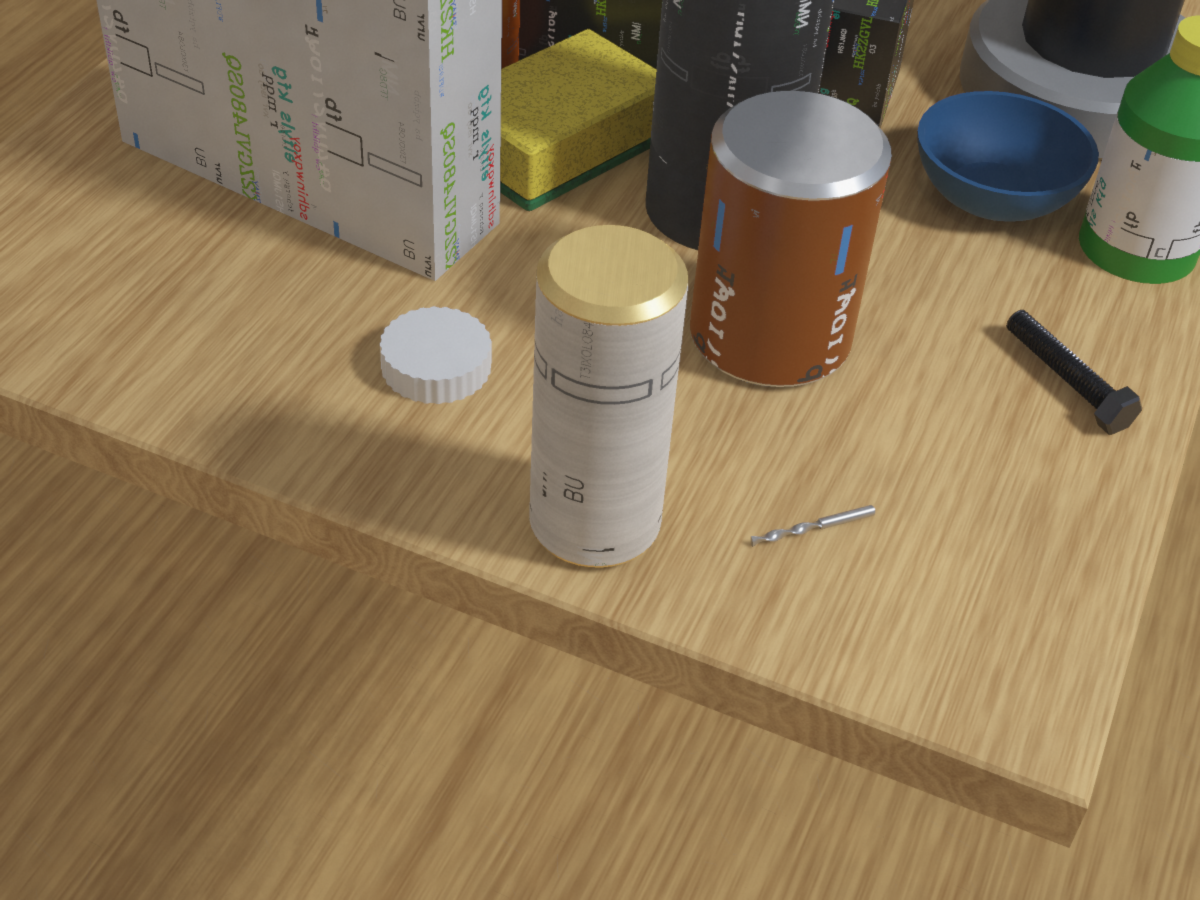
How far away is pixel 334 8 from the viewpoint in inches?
27.74

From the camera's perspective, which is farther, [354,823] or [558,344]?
[354,823]

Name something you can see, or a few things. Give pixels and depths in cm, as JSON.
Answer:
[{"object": "can", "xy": [604, 392], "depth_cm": 58.7}, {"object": "bowl", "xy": [1005, 154], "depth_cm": 86.1}]

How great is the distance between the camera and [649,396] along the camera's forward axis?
59.5cm

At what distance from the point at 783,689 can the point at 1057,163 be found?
1.193ft

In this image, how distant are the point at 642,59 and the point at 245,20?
23.0 cm

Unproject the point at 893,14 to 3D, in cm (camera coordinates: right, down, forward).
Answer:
(14.5, -21.6, 82.8)

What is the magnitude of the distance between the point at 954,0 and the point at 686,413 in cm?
39.8

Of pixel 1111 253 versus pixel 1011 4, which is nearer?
pixel 1111 253

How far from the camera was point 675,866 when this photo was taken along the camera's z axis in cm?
146.5

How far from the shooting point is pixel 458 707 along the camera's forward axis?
1.573 metres

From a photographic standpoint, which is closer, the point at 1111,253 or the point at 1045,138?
the point at 1111,253

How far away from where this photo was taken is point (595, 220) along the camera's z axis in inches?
32.15

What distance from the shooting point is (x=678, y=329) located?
586mm

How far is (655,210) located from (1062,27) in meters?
0.239

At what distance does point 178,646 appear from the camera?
160.7 cm

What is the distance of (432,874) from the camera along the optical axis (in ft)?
4.749

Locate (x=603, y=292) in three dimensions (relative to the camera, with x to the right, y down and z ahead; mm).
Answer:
(1, -54, 570)
